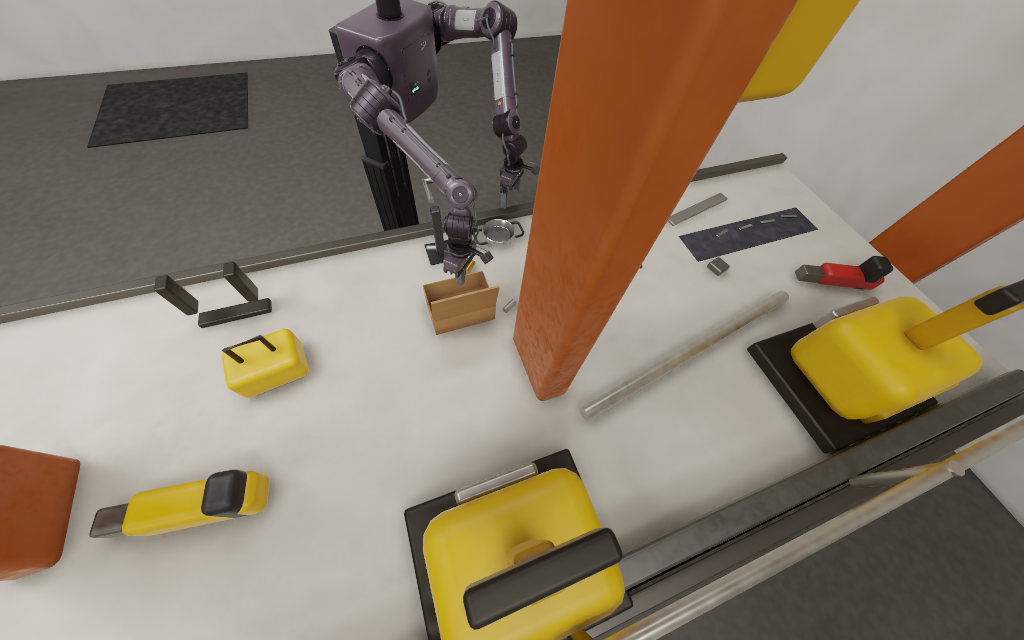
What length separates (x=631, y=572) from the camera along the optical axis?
2.635ft

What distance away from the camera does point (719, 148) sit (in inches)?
115.43

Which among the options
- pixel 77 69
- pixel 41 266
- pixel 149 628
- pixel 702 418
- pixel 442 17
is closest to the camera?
pixel 149 628

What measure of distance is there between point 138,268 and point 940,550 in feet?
15.291

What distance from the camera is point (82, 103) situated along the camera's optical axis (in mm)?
3027

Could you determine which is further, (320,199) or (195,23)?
(195,23)

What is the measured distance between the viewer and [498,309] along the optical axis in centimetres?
122.9

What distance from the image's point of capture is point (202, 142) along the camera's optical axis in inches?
113.78

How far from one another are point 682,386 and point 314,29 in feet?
14.994

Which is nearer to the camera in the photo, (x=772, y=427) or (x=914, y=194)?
(x=772, y=427)

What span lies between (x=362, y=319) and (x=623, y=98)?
1016 mm

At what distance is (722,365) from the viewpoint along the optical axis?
1182mm

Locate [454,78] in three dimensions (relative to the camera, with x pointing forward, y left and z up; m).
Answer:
(3.658, 0.579, 2.431)

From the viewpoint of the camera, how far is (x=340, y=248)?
1.274 meters

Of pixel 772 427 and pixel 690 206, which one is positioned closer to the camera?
pixel 772 427

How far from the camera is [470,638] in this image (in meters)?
0.586

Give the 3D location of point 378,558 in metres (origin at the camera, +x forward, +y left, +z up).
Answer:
(0.852, 0.313, -0.559)

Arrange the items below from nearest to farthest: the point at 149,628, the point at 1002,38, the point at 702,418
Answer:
1. the point at 149,628
2. the point at 702,418
3. the point at 1002,38

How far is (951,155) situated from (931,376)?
1.667 metres

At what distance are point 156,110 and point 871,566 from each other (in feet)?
18.564

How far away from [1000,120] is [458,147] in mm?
3062

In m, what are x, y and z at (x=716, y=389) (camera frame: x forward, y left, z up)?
(1.137, -0.640, -0.217)

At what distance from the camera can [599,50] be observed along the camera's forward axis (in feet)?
1.317
